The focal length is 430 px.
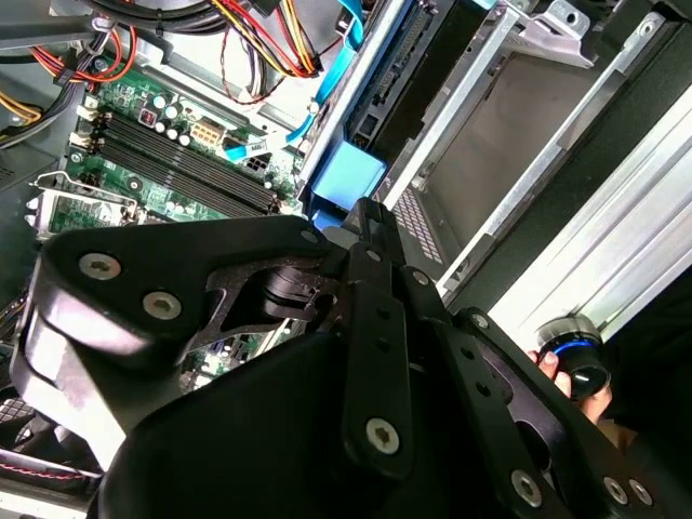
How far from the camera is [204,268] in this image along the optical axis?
0.08 m

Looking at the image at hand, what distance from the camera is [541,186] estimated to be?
169mm

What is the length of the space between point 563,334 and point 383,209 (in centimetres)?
33.2

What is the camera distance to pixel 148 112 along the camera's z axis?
0.958ft

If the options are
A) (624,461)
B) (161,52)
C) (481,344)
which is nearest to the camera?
(624,461)

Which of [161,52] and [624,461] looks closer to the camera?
[624,461]

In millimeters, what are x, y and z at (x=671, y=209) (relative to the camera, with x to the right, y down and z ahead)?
(280, -41, 361)

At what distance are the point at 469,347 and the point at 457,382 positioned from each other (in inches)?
0.56

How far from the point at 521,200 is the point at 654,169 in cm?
25.0

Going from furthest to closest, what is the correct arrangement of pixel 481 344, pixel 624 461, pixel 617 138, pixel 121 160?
pixel 121 160, pixel 617 138, pixel 481 344, pixel 624 461

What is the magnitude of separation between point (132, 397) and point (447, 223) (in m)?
0.23

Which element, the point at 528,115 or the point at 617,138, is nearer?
the point at 617,138

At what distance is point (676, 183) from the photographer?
349mm

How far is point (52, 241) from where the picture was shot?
2.80 inches

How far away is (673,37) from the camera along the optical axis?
0.14 meters

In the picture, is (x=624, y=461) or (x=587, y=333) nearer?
(x=624, y=461)

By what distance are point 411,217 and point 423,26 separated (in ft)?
0.42

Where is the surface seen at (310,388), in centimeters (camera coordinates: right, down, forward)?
(-0.6, 2.4, 7.7)

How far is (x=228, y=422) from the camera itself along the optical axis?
6.4 cm

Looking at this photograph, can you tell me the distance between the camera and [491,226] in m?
0.18

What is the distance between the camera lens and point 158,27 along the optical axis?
0.775 feet

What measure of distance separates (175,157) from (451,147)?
20.4 cm

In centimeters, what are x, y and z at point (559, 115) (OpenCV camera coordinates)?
(9.9, -6.6, 19.6)
